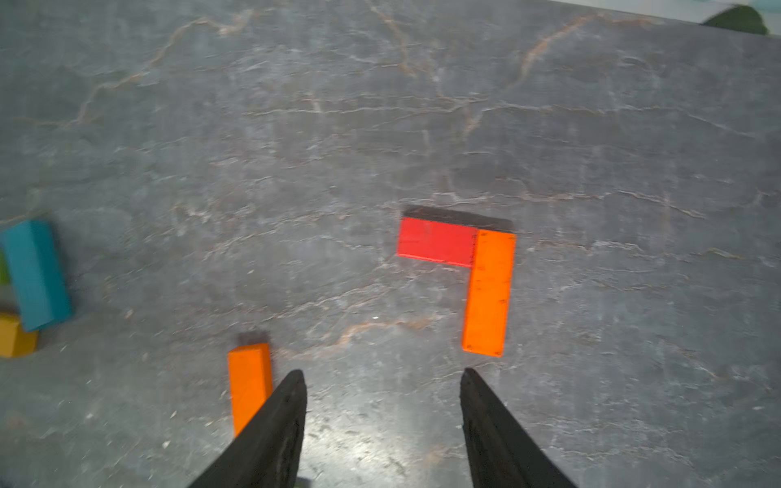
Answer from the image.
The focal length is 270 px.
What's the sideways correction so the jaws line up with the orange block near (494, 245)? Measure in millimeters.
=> Right: 88 mm.
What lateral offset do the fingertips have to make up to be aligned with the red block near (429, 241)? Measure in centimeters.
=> Right: 3.6 cm.
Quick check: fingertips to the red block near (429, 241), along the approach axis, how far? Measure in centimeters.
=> 13.6 cm.
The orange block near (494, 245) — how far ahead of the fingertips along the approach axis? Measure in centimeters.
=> 13.2 cm.
